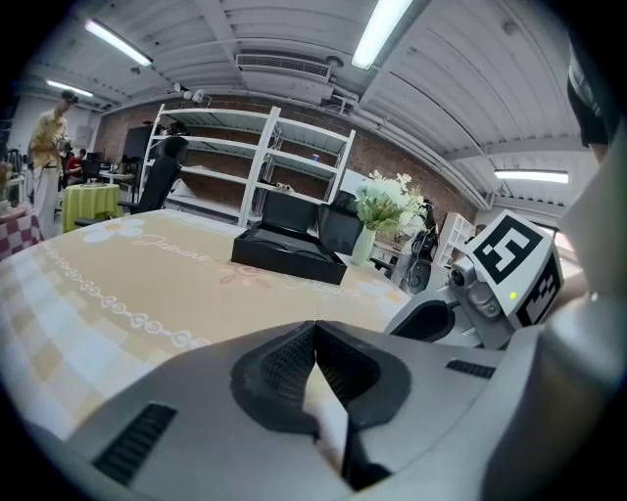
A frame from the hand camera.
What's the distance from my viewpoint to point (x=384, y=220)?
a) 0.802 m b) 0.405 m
b)
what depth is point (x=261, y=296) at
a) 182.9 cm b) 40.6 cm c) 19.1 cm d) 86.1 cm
c)
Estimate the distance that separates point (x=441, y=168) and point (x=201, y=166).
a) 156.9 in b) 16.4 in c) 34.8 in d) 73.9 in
a)
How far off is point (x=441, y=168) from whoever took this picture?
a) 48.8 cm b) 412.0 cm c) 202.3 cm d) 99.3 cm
c)
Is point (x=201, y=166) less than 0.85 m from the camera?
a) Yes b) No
b)
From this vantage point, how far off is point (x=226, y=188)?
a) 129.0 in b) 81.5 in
b)
